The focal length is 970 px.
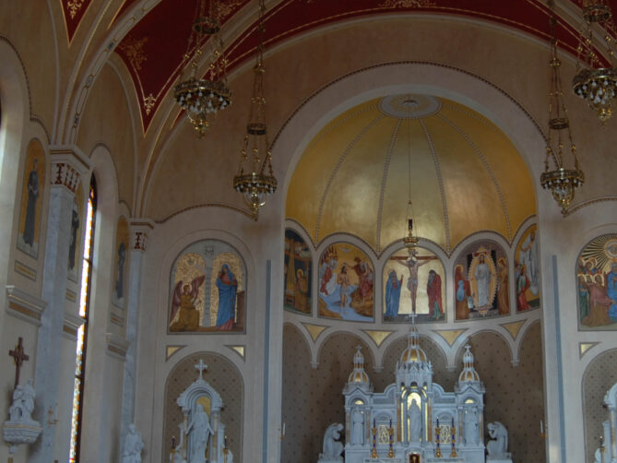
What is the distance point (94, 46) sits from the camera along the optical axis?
56.6ft

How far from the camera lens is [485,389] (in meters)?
24.2

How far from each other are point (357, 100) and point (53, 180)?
8.23 metres

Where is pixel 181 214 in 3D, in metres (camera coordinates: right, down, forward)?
(-2.85, -0.40, 22.21)

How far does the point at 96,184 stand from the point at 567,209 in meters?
9.49

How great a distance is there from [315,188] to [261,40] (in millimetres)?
5063

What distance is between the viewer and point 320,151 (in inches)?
965

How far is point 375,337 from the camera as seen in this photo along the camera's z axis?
25178 millimetres

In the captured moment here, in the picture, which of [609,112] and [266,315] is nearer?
[609,112]

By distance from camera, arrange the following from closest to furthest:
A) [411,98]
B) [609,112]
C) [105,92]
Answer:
[609,112]
[105,92]
[411,98]

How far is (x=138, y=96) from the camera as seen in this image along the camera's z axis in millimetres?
20979

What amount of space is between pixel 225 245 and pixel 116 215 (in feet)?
9.26

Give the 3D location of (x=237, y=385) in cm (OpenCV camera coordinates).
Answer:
(-151, 331, 2133)

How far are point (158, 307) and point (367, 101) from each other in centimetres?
701

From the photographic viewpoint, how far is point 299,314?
78.1 feet

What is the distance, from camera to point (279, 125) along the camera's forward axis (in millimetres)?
22382

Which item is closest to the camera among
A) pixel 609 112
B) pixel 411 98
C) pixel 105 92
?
pixel 609 112

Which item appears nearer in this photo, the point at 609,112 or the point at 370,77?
the point at 609,112

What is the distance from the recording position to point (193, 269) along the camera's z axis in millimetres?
22131

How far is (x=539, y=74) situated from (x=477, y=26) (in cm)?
186

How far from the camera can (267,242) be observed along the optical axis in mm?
21849

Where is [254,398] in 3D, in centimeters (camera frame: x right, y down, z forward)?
(-114, 357, 2108)

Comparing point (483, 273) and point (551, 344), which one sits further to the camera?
point (483, 273)
